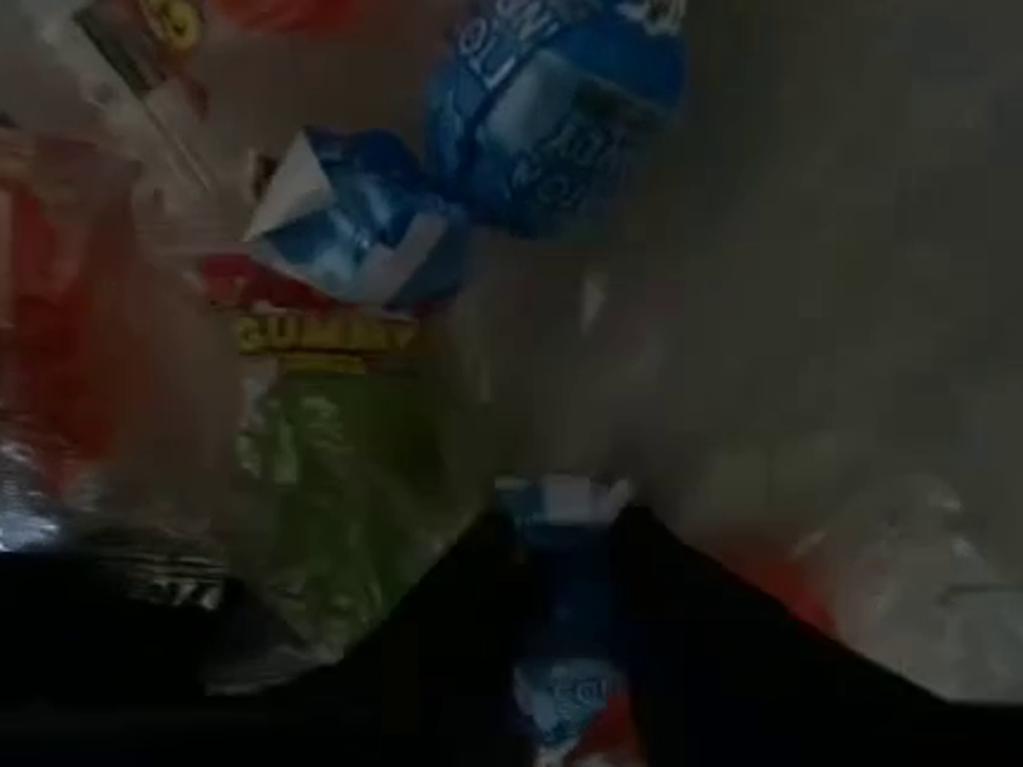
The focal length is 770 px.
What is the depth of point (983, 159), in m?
0.07
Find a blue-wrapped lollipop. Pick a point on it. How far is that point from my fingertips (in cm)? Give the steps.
Where the fingertips would meet: at (571, 543), depth ~ 11.0 cm
Blue-wrapped lollipop: at (555, 91), depth ~ 6.0 cm
Ahead = object depth - fingertip depth = 6.0 - 11.0 = -5.0 cm
Right of the fingertips ~ -0.6 cm
Down from the fingertips ~ -4.4 cm
Distance = sqrt(ahead**2 + right**2 + down**2) = sqrt((-5.0)**2 + (-0.6)**2 + (-4.4)**2) = 6.7 cm
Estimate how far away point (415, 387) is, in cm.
8.6
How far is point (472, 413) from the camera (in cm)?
9.0
